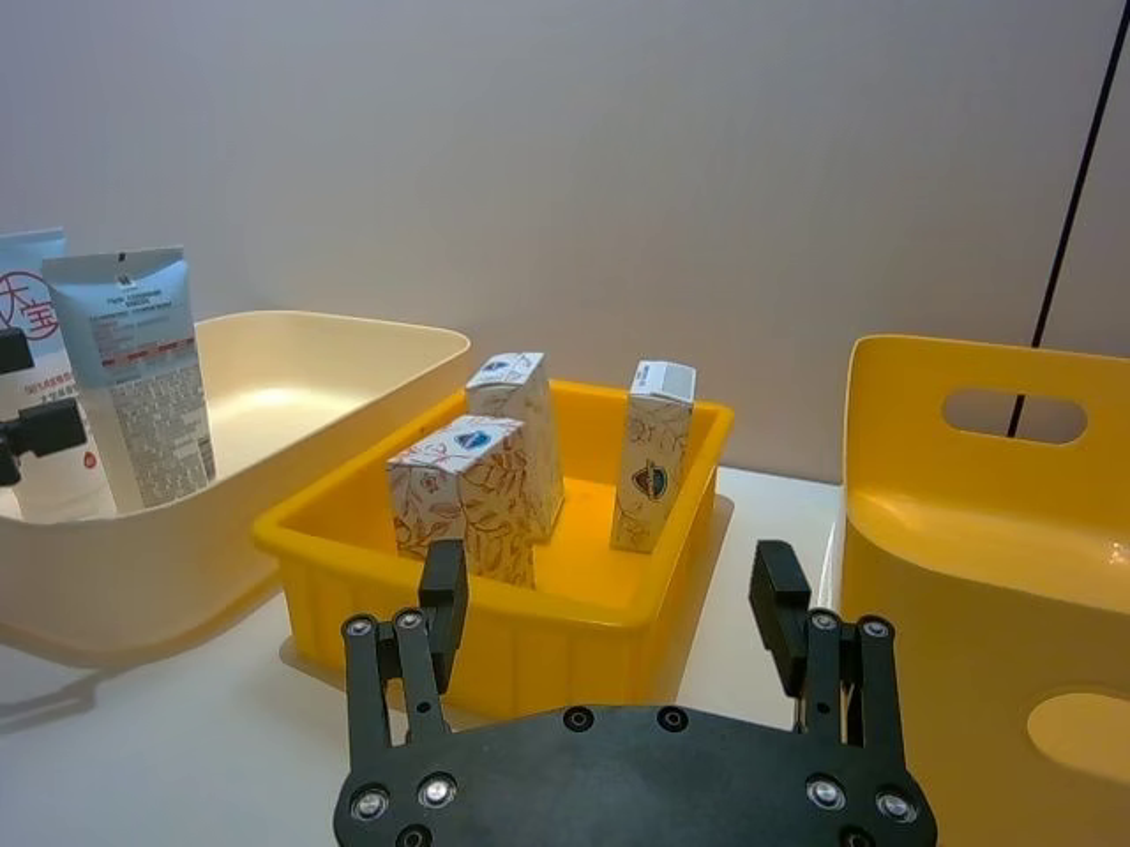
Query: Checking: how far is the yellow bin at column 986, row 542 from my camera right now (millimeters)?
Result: 436 millimeters from the camera.
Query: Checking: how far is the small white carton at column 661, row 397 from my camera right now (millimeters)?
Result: 370 millimeters from the camera.
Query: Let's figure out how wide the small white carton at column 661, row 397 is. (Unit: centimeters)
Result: About 3.4 centimeters, judging by the image.
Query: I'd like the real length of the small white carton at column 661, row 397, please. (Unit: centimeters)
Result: That's around 11.1 centimeters.
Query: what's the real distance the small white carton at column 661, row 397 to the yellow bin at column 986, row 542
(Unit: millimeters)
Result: Roughly 242 millimeters.
